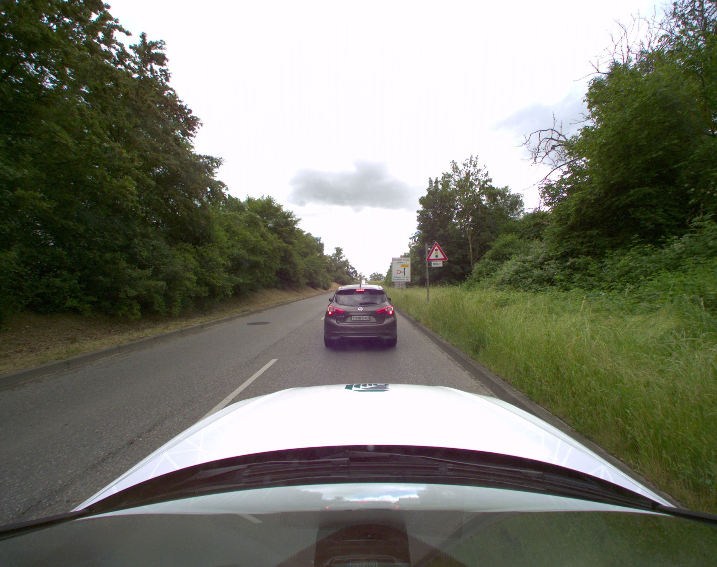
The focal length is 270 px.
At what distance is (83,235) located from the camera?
7.68 m

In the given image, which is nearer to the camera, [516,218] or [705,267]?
[705,267]

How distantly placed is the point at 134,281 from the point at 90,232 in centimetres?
190

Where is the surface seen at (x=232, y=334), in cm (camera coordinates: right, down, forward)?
(-395, 156, 811)

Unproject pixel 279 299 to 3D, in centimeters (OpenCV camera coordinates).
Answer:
(-693, 143, 2213)

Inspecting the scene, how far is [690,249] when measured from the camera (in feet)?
26.3

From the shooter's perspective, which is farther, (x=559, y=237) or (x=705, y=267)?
(x=559, y=237)

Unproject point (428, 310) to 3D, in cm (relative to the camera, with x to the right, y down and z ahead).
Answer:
(221, 95, 908)

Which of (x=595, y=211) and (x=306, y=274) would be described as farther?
(x=306, y=274)

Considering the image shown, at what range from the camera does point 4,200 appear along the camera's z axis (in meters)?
4.77

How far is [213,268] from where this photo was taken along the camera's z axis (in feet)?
39.4

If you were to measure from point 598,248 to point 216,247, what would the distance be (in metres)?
18.2

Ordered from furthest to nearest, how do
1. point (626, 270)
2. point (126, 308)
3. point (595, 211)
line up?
point (595, 211) > point (626, 270) > point (126, 308)

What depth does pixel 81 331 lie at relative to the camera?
6.98 m

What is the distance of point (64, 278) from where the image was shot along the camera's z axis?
7.32m

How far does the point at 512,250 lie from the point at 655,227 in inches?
408

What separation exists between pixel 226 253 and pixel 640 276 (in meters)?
17.1

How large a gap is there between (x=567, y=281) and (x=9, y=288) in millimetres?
18250

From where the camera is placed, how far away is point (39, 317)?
6.61 m

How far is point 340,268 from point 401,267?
57.2 metres

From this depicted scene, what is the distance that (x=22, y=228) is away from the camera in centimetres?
582

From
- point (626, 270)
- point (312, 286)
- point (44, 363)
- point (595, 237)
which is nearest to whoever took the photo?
point (44, 363)

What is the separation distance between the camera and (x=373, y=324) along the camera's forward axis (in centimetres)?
609
